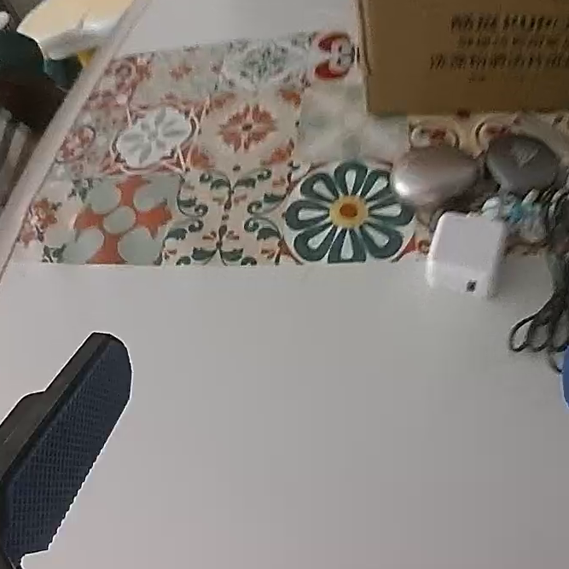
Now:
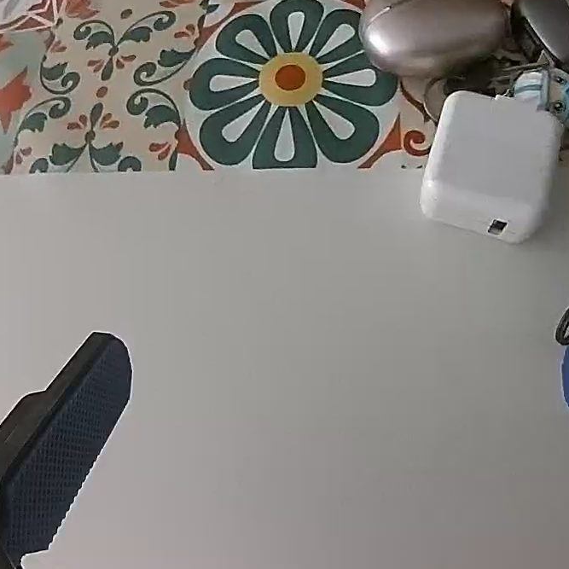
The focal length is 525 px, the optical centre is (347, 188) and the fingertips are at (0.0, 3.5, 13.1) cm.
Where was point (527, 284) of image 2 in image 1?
[493, 327]
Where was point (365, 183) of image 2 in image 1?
[393, 270]
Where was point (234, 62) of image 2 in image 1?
[312, 202]
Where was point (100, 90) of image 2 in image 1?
[224, 216]
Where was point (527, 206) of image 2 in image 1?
[485, 271]
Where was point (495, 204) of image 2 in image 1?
[468, 271]
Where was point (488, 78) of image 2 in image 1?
[468, 204]
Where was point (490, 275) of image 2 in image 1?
[469, 324]
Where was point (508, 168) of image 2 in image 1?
[476, 251]
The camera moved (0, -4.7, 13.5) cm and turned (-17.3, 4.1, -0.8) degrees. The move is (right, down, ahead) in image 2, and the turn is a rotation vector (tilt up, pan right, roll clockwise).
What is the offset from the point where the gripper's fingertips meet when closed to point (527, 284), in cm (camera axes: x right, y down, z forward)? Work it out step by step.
In image 1: (493, 327)
Lens distortion: small
Without the rotation = (493, 327) rotated by (17.3, -4.1, 0.8) degrees = (448, 166)
Disparity in y = 166 - 284 = -118 px
Pixels from centre = 166 - 188 = -22 px
Depth = (focal length * move down - pixels from centre * move ahead) / disparity = (525 * (-4.7) - (-22) * 13.5) / (-118) = (-2467.5 - (-297)) / (-118) = -2170.5 / (-118) = 18.4 cm
Right of the camera ~ 6.7 cm
Down from the camera ~ 3.5 cm
Offset = (right, down, depth) - fingertips = (6.7, 3.5, 18.4) - (0.0, 3.5, 13.1) = (6.7, 0.0, 5.3) cm
Between the fingers? no
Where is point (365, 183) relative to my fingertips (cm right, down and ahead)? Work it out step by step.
In image 1: (393, 270)
Lens distortion: small
Without the rotation = (393, 270) rotated by (17.3, -4.1, 0.8) degrees = (355, 111)
Disparity in y = 111 - 183 = -72 px
Pixels from centre = 111 - 188 = -77 px
Depth = (focal length * move down - pixels from centre * move ahead) / disparity = (525 * (-4.7) - (-77) * 13.5) / (-72) = (-2467.5 - (-1039.5)) / (-72) = -1428 / (-72) = 19.8 cm
Right of the camera = (x - centre x) * depth / focal length = (365 - 347) * 19.8 / 525 = 0.7 cm
Down from the camera = (y - centre y) * depth / focal length = (183 - 188) * 19.8 / 525 = -0.2 cm
Offset = (right, down, depth) - fingertips = (0.7, -0.2, 19.8) - (0.0, 3.5, 13.1) = (0.7, -3.7, 6.7) cm
Between the fingers? no
